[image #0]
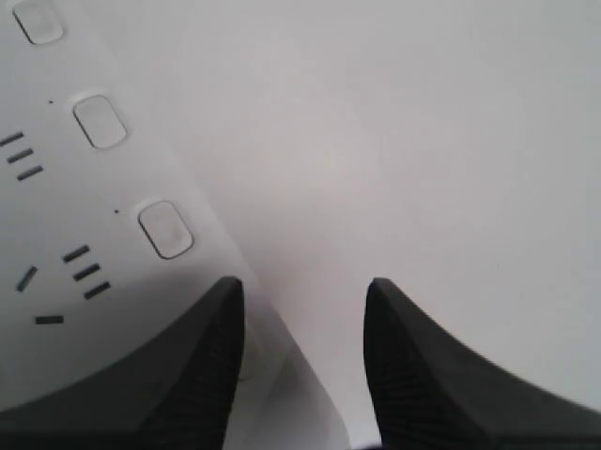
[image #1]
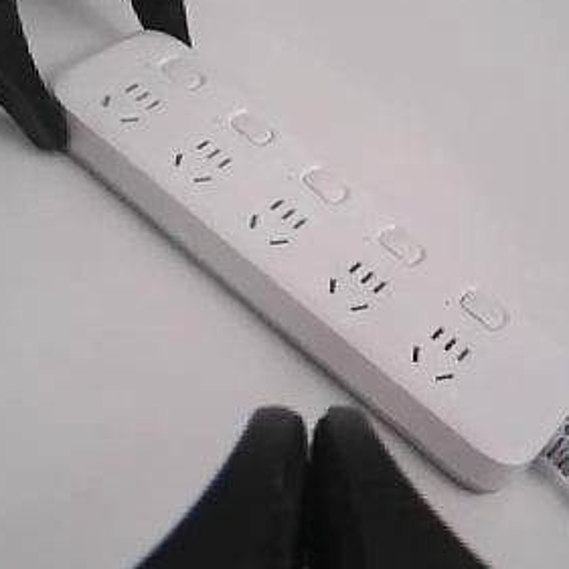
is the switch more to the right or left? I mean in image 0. Left.
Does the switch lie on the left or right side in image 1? Right.
